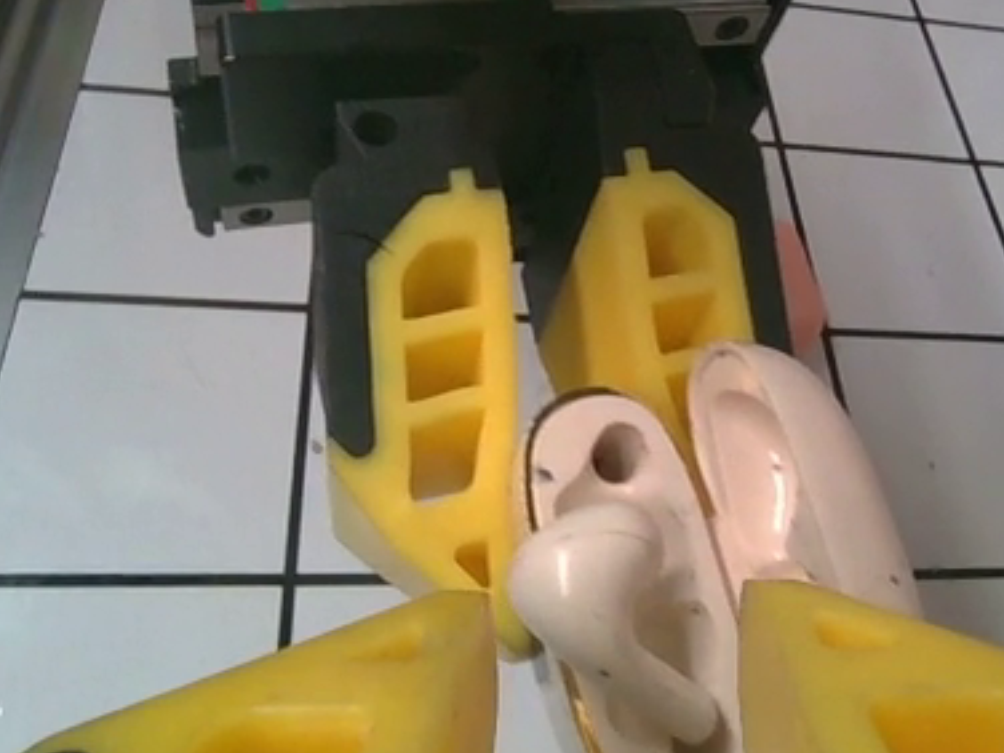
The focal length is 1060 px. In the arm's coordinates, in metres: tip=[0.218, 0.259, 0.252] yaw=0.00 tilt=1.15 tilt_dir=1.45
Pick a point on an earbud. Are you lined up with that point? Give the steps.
Earbud: at (599, 596)
Spot straight below the gripper: (566, 702)
Gap right in the image ≈ 0.002 m
Gap up in the image ≈ 0.009 m
Image right, in the arm's axes = (cos(yaw), sin(yaw)) = (cos(0.00), sin(0.00)) = (1.000, 0.000)
Image up, in the arm's axes = (-sin(yaw), cos(yaw)) = (0.000, 1.000)
Move = gap right * image right + gap up * image up = 0.002 * (1.000, 0.000) + 0.009 * (0.000, 1.000) = (0.002, 0.009) m
Target = tip + move = (0.218, 0.259) + (0.002, 0.009) = (0.220, 0.268) m
Distance to move = sqrt(0.002^2 + 0.009^2) = 0.009 m
Lined up (within 0.02 m)? 0.009 < 0.02, so yes
